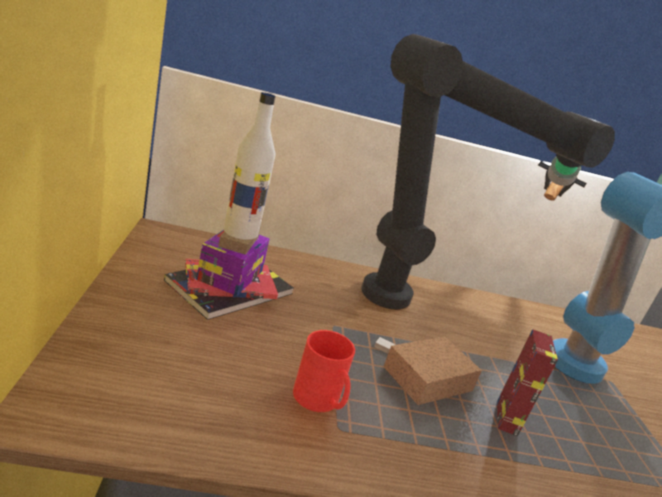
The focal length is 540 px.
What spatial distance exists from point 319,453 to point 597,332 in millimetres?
712

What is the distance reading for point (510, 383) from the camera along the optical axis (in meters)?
1.042

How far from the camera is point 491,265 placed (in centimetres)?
168.6

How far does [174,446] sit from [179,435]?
0.95 inches

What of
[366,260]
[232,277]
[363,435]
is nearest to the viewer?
[363,435]

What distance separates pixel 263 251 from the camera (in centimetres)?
123.3

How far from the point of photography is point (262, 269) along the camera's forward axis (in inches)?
50.36

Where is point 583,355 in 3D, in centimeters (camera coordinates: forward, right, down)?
(125.5, 58.9, 25.0)

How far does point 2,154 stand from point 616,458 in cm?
114.1

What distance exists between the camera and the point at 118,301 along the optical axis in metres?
1.085

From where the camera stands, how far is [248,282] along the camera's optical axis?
3.961ft

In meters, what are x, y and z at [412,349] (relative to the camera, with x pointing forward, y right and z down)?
(1.095, 0.166, 0.204)

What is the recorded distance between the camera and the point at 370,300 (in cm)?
134.1

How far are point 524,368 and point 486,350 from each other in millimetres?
284

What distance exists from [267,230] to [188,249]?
12.49 inches

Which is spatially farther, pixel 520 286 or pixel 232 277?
pixel 520 286

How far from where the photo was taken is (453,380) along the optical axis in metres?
1.052

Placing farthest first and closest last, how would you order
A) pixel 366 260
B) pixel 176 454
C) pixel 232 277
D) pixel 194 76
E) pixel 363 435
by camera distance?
pixel 366 260 → pixel 194 76 → pixel 232 277 → pixel 363 435 → pixel 176 454

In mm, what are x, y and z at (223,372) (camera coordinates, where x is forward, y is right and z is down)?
(975, -194, 224)

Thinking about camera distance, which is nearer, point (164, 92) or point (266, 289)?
point (266, 289)

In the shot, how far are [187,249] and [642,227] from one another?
1015 mm

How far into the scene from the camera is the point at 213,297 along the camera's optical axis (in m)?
1.153
